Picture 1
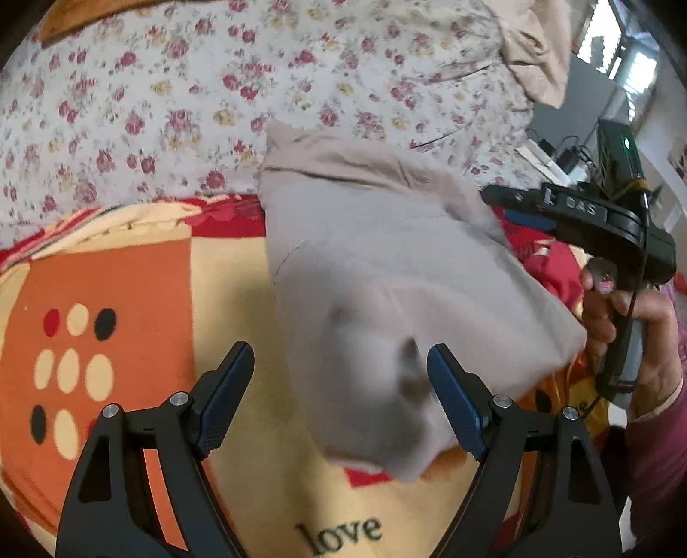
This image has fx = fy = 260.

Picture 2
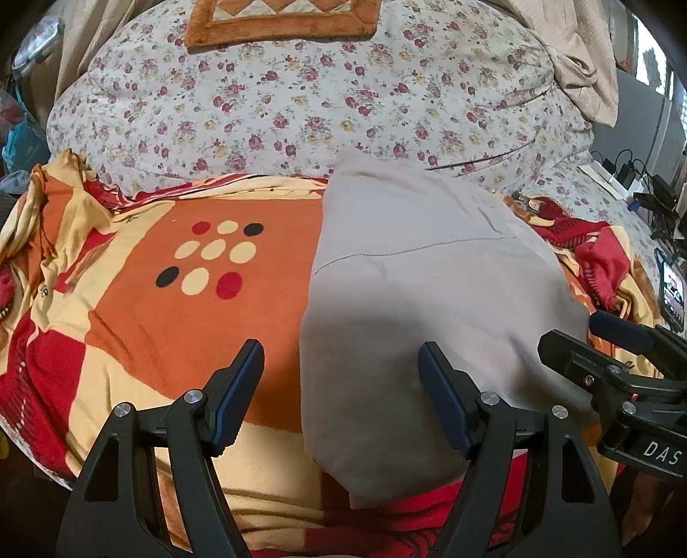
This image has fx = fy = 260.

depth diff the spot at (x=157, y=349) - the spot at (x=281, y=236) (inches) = -4.9
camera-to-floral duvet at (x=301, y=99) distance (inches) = 15.7
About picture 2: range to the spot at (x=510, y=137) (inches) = 17.0
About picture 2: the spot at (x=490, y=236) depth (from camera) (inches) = 7.7
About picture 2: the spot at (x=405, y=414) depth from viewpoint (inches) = 4.2
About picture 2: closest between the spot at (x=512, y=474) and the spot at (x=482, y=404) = spot at (x=482, y=404)
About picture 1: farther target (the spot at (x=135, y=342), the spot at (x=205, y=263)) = spot at (x=205, y=263)
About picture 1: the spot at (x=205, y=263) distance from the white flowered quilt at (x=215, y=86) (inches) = 8.9
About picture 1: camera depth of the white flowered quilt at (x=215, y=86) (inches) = 9.3
